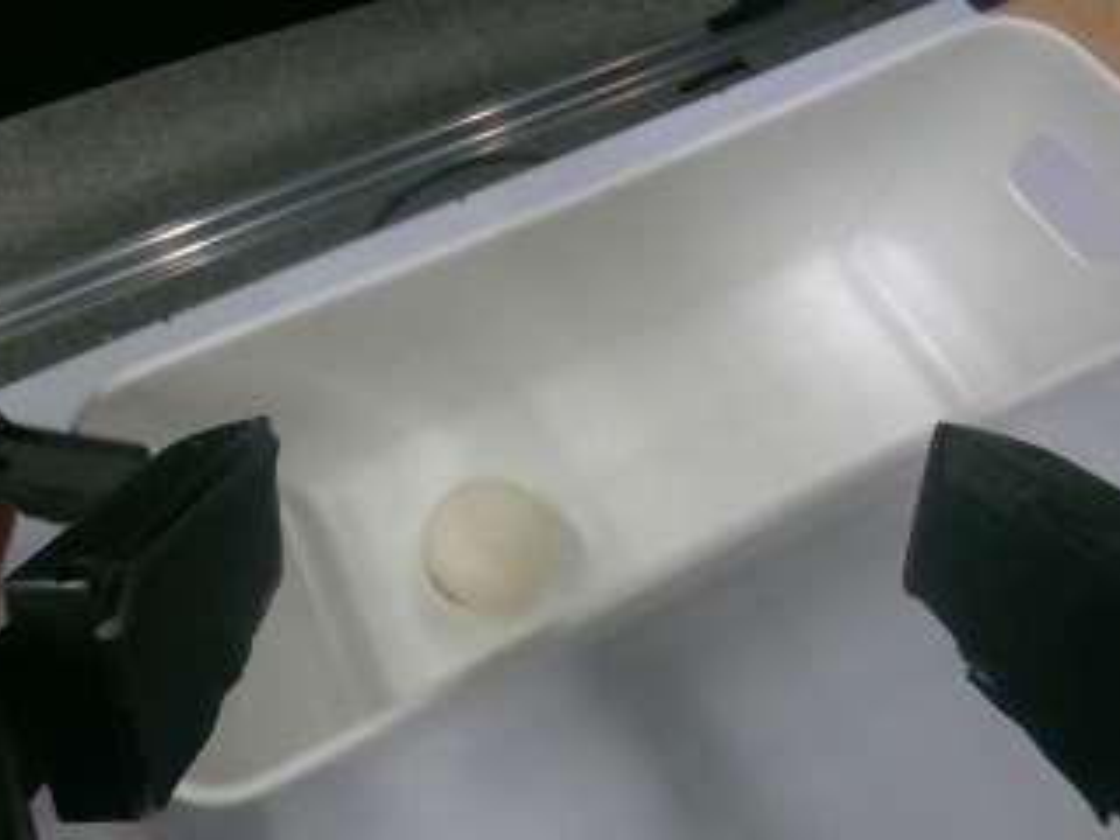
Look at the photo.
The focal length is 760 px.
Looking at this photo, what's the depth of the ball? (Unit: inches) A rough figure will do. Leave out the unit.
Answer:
10
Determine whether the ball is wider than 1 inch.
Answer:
yes
